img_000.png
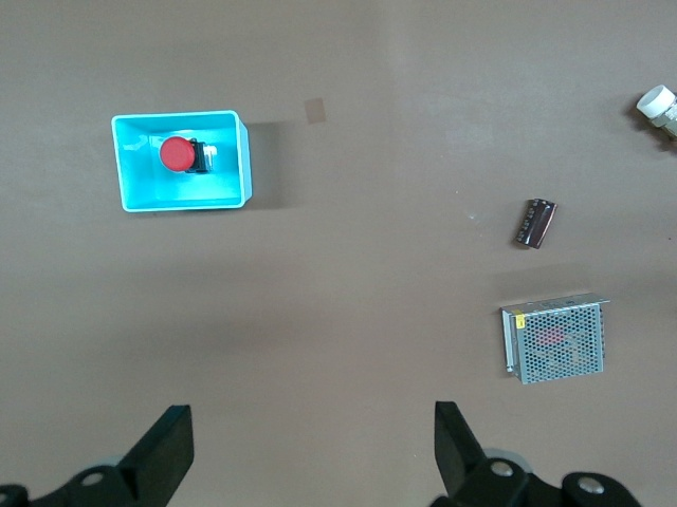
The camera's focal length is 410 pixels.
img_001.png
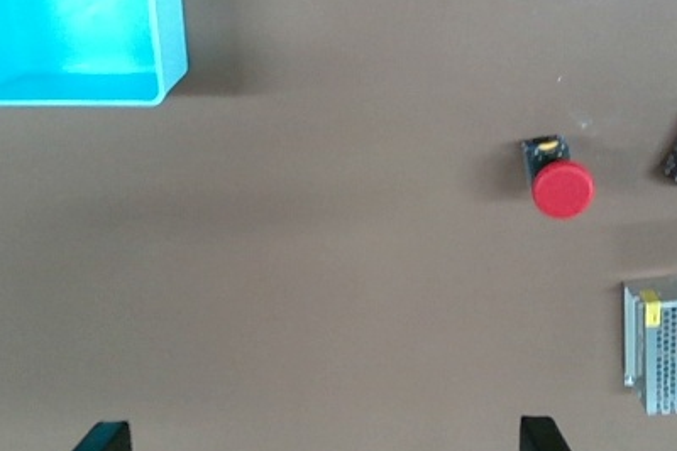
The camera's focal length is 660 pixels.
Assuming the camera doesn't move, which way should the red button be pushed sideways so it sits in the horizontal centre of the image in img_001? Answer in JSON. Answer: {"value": "left"}
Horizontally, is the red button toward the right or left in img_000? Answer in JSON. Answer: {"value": "left"}
